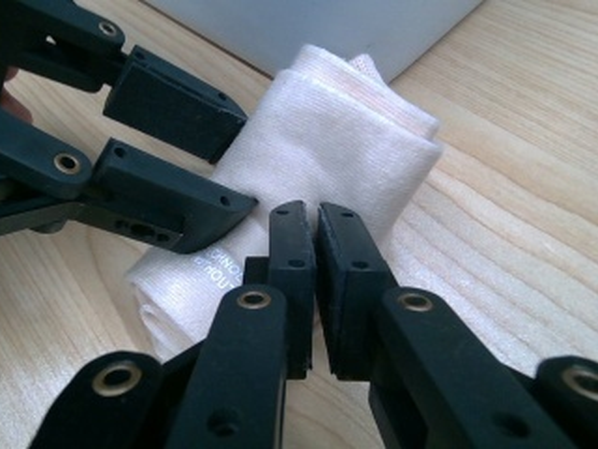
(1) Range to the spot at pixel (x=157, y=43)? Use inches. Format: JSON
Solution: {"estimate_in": 7.1}
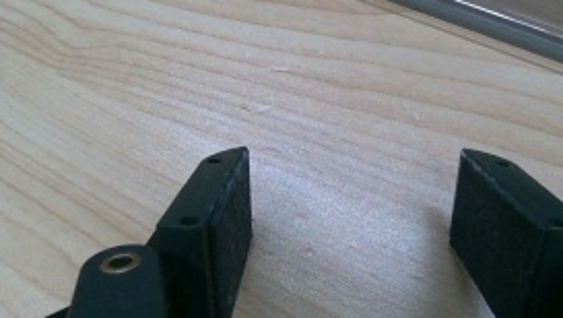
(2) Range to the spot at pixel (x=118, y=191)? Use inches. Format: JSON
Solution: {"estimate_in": 4.6}
